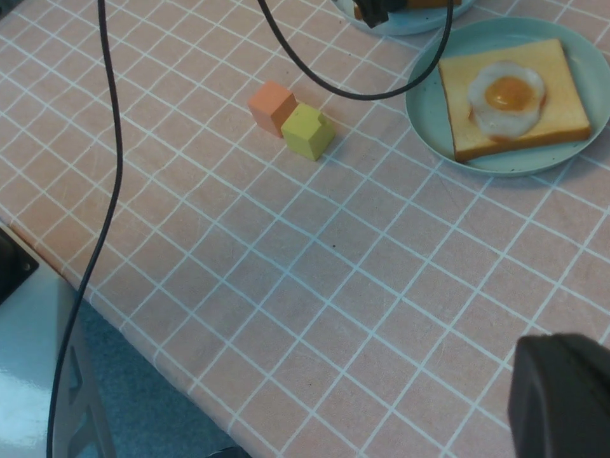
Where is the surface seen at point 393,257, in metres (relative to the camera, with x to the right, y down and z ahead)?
(0.076, 0.024, 0.493)

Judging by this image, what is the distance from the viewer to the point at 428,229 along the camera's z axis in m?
0.501

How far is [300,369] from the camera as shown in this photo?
18.20 inches

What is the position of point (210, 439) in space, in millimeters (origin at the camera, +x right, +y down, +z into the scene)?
(-208, 463, 1267)

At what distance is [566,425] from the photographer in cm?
8.2

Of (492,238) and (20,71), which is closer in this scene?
(492,238)

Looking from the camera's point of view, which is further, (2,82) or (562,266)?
(2,82)

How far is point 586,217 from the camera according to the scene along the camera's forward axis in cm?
48.2

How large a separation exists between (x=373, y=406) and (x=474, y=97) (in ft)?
0.973

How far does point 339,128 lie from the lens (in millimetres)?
575

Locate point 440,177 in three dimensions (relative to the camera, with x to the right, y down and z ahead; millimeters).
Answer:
(124, -47, 526)

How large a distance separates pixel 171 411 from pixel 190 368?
0.901 metres

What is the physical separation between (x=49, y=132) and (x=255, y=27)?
260 mm

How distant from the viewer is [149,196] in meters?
0.577

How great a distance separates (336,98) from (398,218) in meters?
0.158

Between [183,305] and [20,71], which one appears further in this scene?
[20,71]

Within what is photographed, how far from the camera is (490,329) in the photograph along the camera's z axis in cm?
44.8

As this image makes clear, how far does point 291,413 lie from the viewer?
0.448 m

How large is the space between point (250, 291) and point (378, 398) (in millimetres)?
144

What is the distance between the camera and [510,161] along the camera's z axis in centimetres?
52.1

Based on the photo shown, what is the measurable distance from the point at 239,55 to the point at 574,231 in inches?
15.56
